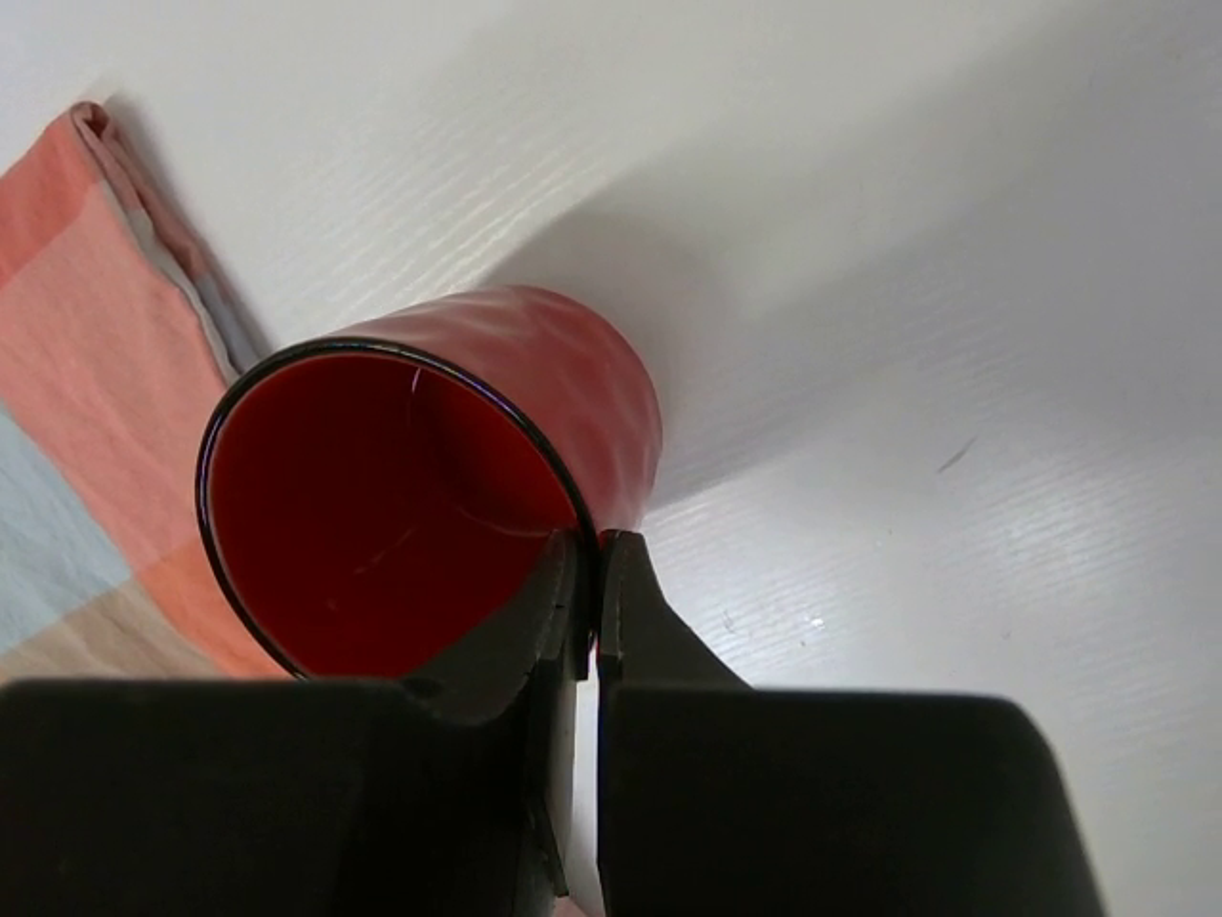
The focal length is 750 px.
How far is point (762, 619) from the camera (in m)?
0.239
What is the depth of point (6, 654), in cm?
31.2
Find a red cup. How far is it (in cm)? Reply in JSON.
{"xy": [392, 469], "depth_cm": 20.6}
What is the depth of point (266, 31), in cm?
21.2
